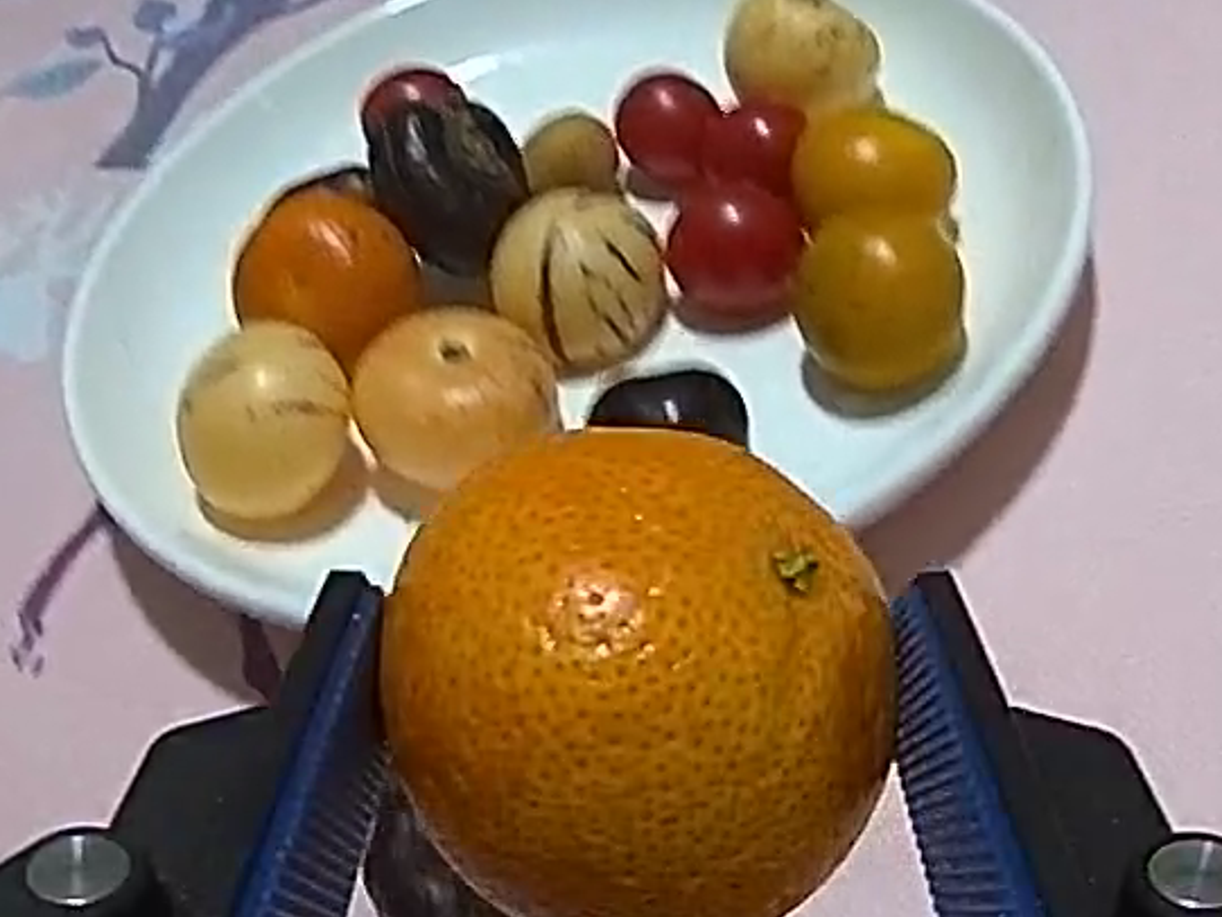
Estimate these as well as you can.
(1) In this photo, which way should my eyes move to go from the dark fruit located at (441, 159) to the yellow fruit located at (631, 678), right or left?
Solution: right
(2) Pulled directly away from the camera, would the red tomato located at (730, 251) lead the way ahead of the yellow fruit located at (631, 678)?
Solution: yes
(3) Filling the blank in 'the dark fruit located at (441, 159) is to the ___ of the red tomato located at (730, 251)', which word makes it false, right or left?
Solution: right
